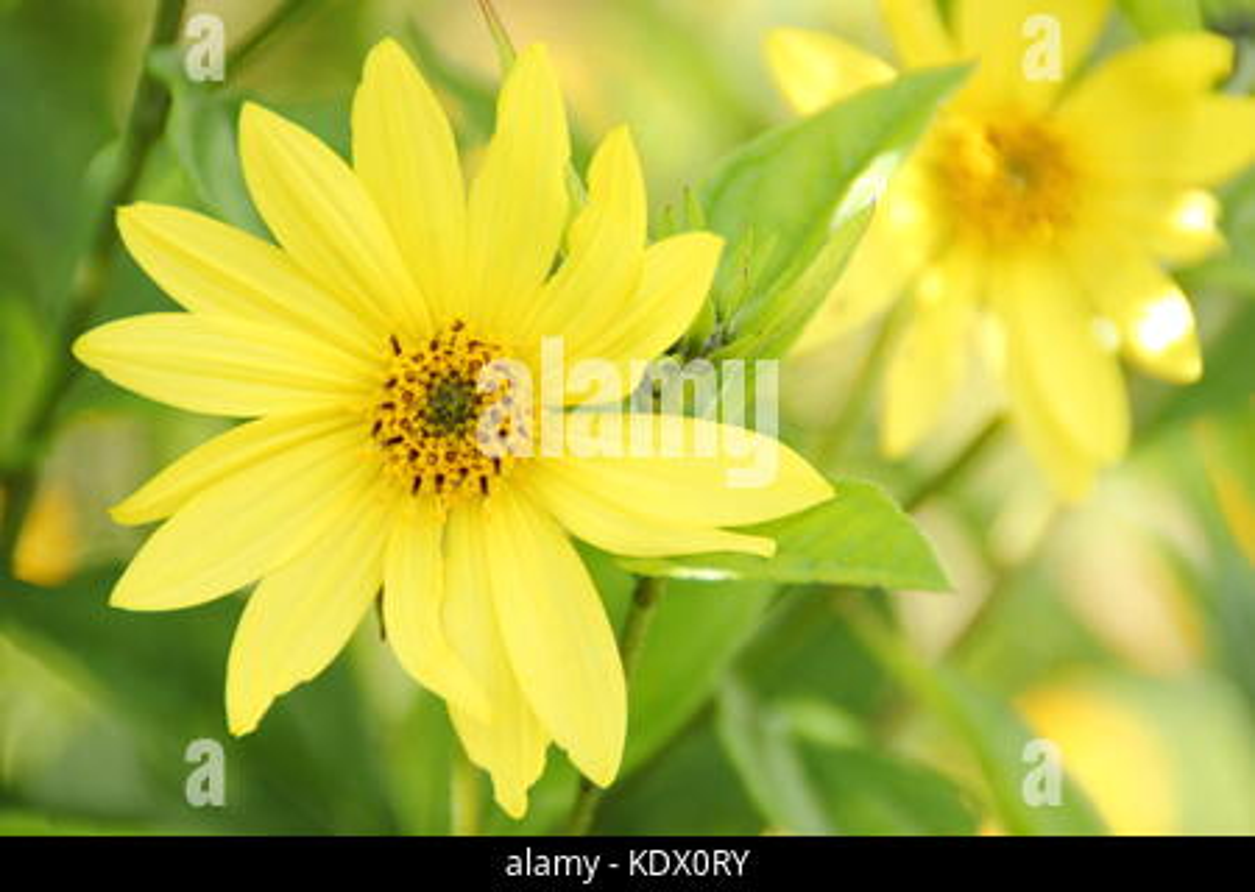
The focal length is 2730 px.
[request] In three-dimensional space, how far apart are the yellow petal @ [489, 667] and the green leaf @ [826, 547]?
A: 8 cm B: 6 cm C: 4 cm
[reply] C
[request] How big is the yellow petal @ [489, 667] along its longest side?
A: 3 cm B: 5 cm
[reply] A
[request] What is the depth value of the green stem @ [628, 667]?
A: 29 cm B: 53 cm C: 96 cm D: 175 cm
[reply] A
